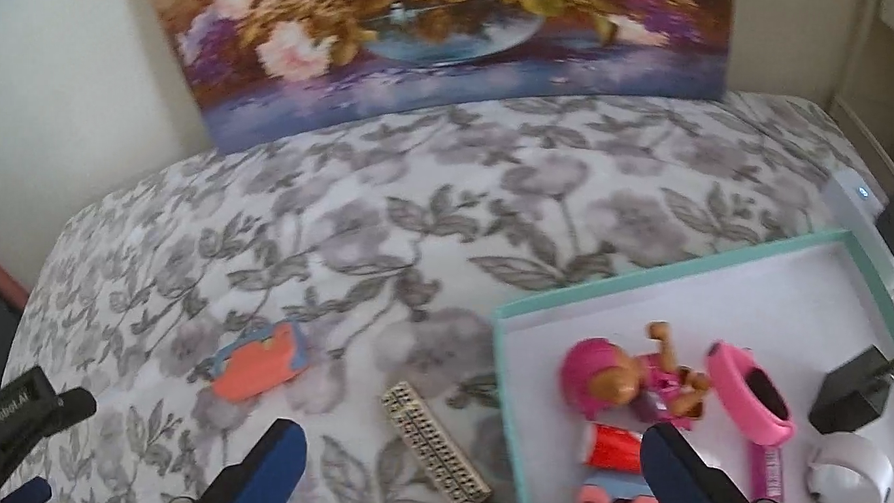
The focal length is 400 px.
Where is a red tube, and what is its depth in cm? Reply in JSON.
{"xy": [613, 447], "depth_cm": 17.0}
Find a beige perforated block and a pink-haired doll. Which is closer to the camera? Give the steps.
Beige perforated block: pixel (438, 447), depth ~ 19.8 cm
Pink-haired doll: pixel (626, 377), depth ~ 17.3 cm
Compare the depths: 17.3 < 19.8
Closer to the camera: pink-haired doll
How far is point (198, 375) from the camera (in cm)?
25.7
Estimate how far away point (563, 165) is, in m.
0.302
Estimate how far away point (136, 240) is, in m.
0.367
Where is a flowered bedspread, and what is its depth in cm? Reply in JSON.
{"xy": [397, 250], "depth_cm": 28.3}
